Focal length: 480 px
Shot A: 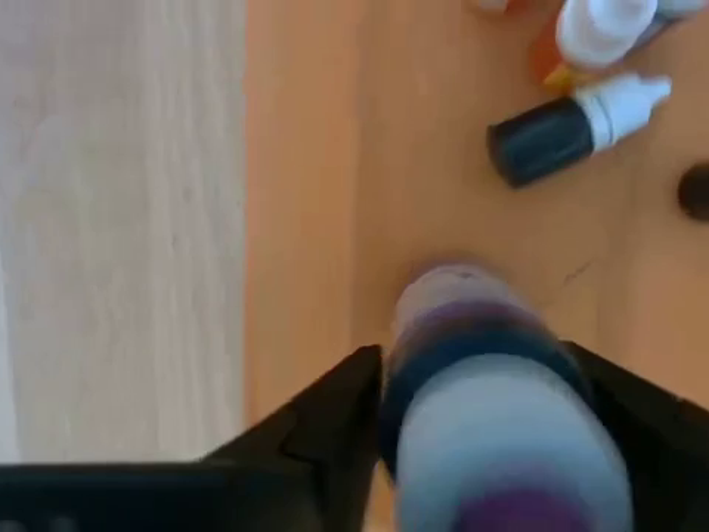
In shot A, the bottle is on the right.
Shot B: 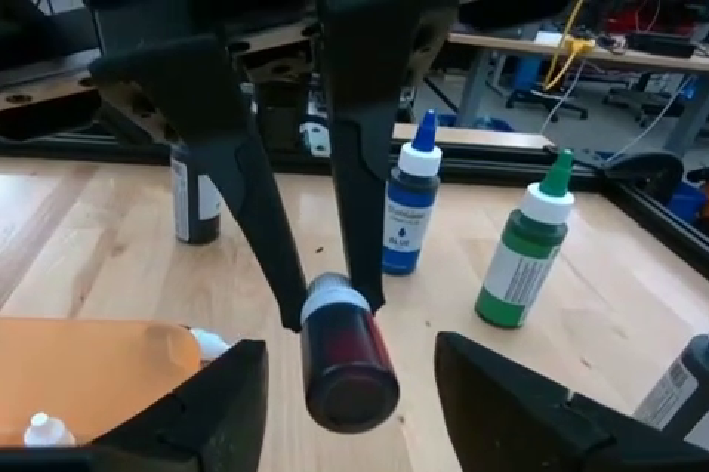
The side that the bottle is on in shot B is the right.
